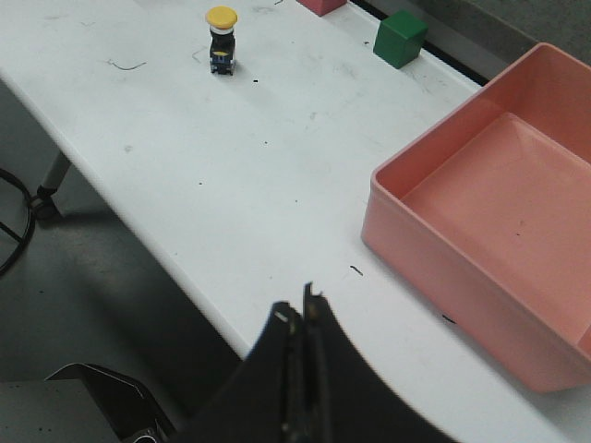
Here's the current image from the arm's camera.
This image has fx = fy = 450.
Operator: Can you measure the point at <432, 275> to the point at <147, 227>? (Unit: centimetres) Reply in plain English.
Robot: The distance of the point at <432, 275> from the point at <147, 227> is about 28.1 cm.
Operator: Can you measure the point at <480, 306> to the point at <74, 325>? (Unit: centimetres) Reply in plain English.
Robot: The distance of the point at <480, 306> from the point at <74, 325> is about 108.5 cm.
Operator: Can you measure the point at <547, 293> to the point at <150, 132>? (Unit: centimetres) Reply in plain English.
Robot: The distance of the point at <547, 293> from the point at <150, 132> is about 46.0 cm.
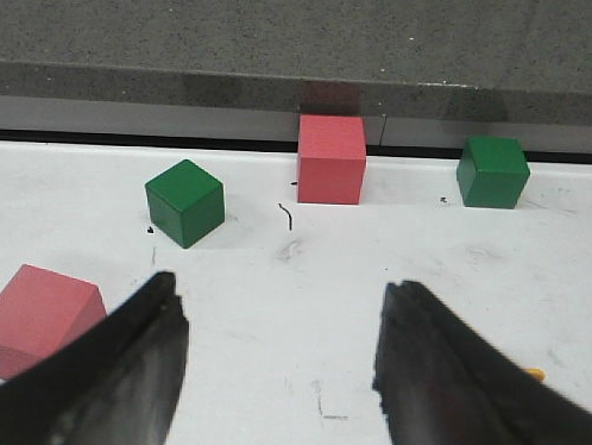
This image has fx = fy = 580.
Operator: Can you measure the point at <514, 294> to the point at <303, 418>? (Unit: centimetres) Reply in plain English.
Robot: The distance of the point at <514, 294> from the point at <303, 418> is about 21.0 cm.
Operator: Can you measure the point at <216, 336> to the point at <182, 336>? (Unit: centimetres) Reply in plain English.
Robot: The distance of the point at <216, 336> from the point at <182, 336> is about 35.5 cm.
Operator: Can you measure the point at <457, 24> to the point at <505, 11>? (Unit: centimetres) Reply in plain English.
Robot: The distance of the point at <457, 24> from the point at <505, 11> is about 7.0 cm.
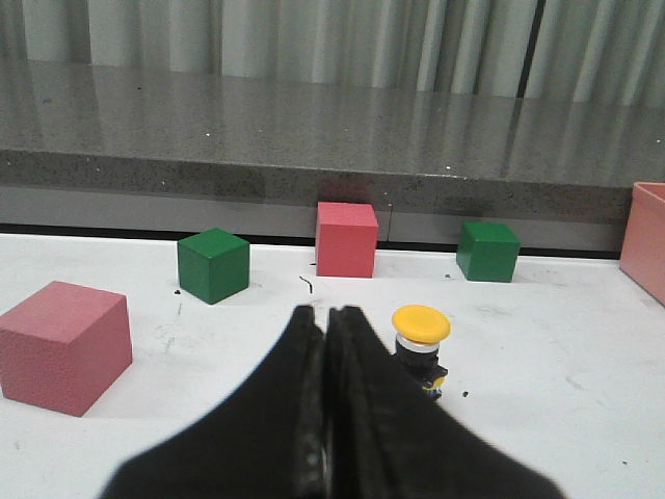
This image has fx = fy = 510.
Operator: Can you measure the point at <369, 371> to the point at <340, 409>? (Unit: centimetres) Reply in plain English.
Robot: The distance of the point at <369, 371> from the point at <340, 409> is about 1.0 cm.
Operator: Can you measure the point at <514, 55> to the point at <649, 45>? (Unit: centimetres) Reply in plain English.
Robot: The distance of the point at <514, 55> from the point at <649, 45> is about 30.0 cm.
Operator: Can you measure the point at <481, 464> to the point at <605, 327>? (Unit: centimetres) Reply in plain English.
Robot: The distance of the point at <481, 464> from the point at <605, 327> is about 48.7 cm.
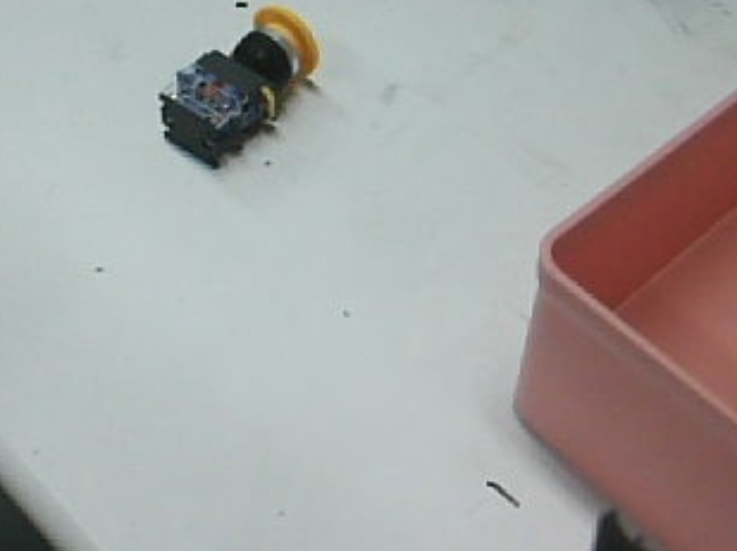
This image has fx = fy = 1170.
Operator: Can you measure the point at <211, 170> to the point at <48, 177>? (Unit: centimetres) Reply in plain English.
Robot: The distance of the point at <211, 170> from the point at <48, 177> is about 7.2 cm.
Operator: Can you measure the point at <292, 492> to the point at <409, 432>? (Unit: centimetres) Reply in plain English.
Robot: The distance of the point at <292, 492> from the point at <409, 432> is about 5.4 cm.
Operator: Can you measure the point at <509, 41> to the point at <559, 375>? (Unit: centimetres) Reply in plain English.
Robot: The distance of the point at <509, 41> from the point at <559, 375> is about 23.7 cm.
